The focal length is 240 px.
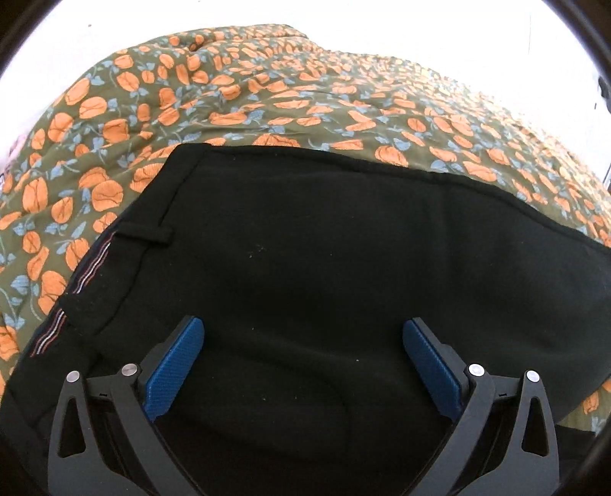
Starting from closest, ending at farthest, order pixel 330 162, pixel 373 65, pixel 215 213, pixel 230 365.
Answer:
pixel 230 365
pixel 215 213
pixel 330 162
pixel 373 65

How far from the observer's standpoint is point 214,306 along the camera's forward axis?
107 mm

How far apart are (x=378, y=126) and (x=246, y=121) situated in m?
0.160

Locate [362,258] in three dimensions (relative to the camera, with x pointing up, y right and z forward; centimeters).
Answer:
(-0.3, 3.1, 12.1)

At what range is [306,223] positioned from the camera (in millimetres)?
130

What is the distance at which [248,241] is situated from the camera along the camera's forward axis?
124mm

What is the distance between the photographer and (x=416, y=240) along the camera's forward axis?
0.128m

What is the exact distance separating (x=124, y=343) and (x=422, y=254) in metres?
0.169

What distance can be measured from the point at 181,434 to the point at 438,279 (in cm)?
15.1

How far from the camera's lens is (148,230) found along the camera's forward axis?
12.4 cm

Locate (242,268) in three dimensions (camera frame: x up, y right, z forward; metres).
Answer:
(-0.008, -0.030, 0.115)

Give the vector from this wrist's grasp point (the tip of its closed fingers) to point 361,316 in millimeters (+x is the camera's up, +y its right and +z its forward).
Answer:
(5, 28, -25)

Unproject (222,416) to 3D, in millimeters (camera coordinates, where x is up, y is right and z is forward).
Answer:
(-67, -33, 76)

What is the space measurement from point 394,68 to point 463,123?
789mm

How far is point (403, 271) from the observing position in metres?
0.118

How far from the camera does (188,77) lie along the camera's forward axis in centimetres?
35.5

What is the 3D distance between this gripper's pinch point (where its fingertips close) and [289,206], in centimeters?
6.3

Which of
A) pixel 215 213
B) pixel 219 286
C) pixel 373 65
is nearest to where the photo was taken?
pixel 219 286

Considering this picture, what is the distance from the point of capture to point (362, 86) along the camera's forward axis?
39.4cm

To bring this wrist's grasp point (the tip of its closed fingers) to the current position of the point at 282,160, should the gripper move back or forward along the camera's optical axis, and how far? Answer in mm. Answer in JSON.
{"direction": "forward", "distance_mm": 50}

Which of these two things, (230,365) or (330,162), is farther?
(330,162)

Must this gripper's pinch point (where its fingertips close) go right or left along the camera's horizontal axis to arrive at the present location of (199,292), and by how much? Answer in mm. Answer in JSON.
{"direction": "left", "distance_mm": 52}

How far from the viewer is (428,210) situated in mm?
142

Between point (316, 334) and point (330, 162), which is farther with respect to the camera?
point (330, 162)

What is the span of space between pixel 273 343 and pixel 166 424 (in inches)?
2.60

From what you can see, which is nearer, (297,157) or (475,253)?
(475,253)

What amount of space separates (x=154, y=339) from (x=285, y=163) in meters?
0.152
